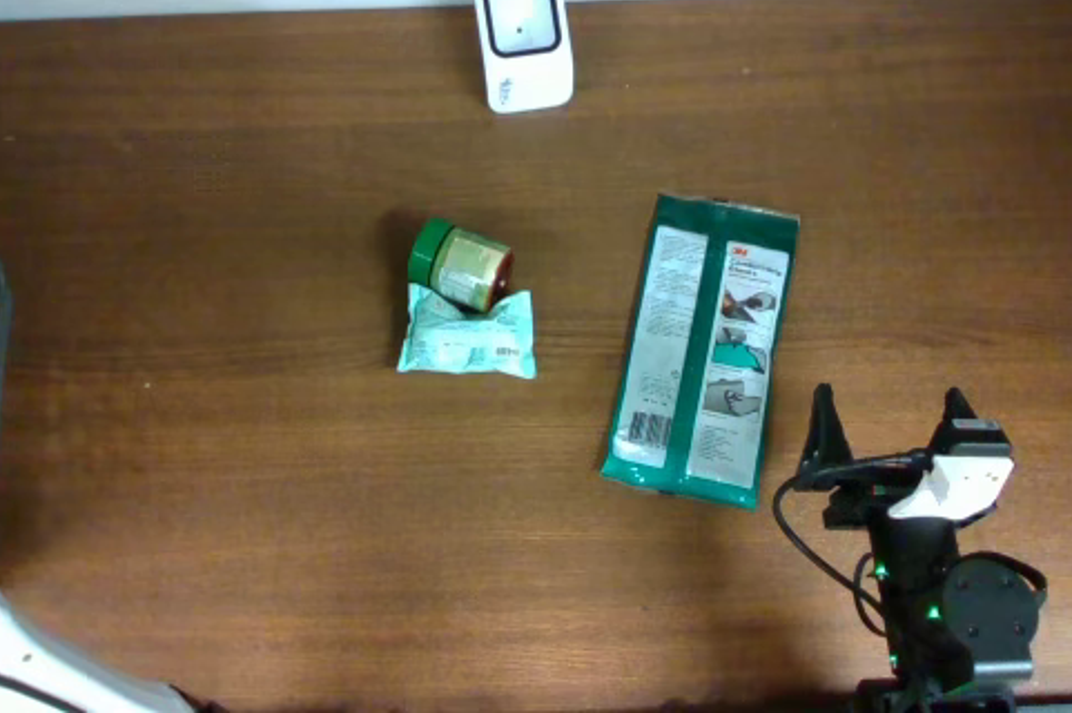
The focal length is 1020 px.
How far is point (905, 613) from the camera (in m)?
0.675
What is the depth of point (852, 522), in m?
0.737
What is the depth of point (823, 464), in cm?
70.4
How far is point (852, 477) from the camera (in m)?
0.706
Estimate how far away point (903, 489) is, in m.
0.698
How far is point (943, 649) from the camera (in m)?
0.623
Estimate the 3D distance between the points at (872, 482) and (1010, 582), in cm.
11.5
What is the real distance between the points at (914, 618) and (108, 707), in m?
0.499
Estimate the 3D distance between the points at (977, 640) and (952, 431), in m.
0.217
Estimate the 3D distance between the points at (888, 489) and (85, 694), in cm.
52.7
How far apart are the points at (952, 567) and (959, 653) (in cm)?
5.1
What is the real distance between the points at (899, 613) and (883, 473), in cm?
9.3
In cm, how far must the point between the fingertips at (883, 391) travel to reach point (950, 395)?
4.9
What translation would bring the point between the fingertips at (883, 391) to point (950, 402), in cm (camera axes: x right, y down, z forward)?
4.8, 0.8, -0.5
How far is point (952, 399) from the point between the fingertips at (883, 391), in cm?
5.0
